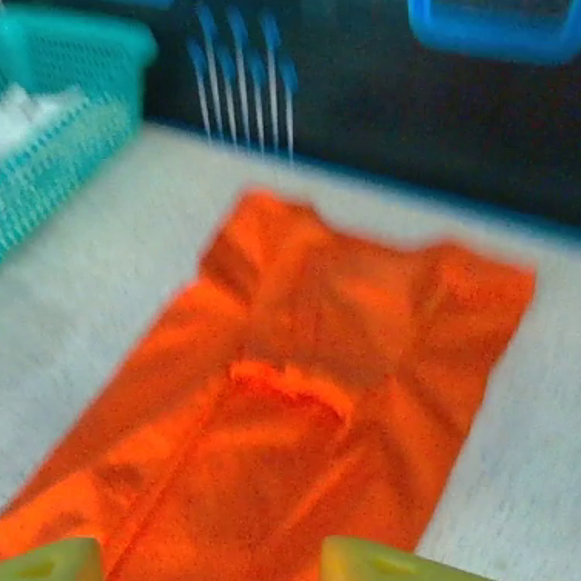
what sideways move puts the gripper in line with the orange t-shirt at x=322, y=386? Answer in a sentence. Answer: For the fingers to line up with the orange t-shirt at x=322, y=386, the hand should shift 3.3 inches right.
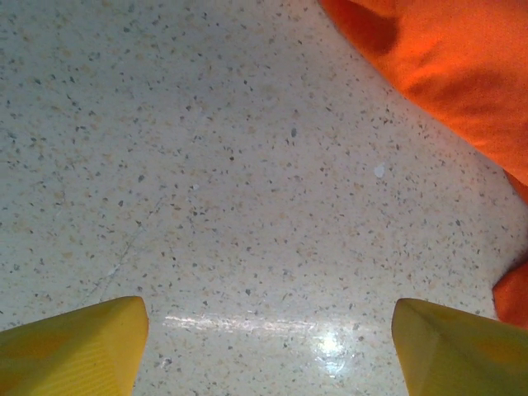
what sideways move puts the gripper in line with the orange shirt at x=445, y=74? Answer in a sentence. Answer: For the fingers to line up with the orange shirt at x=445, y=74, the hand should shift 4.1 inches right.
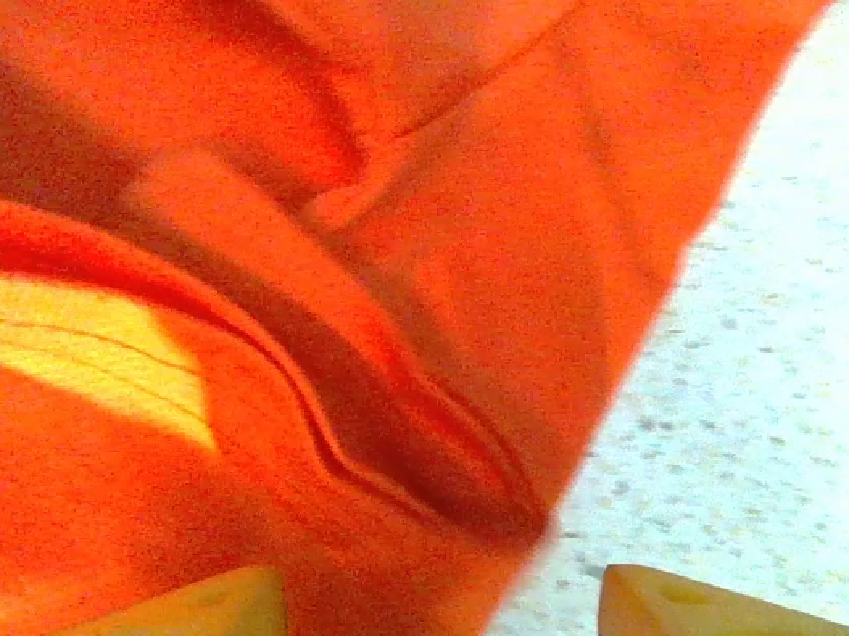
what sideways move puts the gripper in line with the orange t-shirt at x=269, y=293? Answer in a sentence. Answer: For the fingers to line up with the orange t-shirt at x=269, y=293, the hand should shift 1.2 inches left.
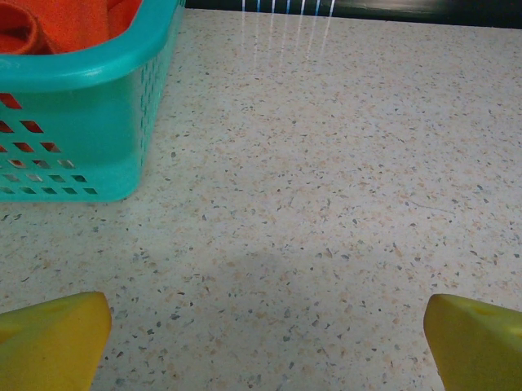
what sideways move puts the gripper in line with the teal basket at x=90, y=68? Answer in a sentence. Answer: For the fingers to line up with the teal basket at x=90, y=68, the hand should shift 2.0 inches left.
